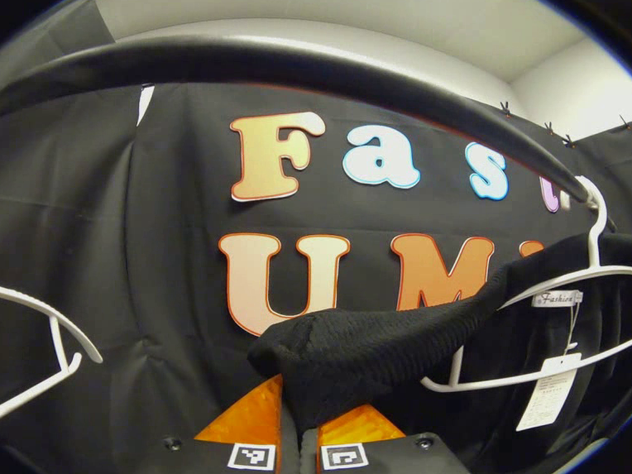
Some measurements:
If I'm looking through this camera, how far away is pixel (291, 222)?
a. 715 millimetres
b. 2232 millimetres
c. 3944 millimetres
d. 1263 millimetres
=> a
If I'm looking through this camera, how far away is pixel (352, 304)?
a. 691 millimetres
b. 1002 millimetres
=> a
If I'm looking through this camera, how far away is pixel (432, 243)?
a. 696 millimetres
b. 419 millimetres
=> a
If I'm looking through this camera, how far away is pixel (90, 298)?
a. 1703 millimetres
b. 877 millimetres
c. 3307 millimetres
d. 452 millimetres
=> d
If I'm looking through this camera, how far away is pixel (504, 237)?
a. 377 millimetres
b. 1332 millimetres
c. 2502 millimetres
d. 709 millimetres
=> d
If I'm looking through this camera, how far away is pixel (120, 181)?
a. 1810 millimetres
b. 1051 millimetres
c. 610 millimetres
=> c
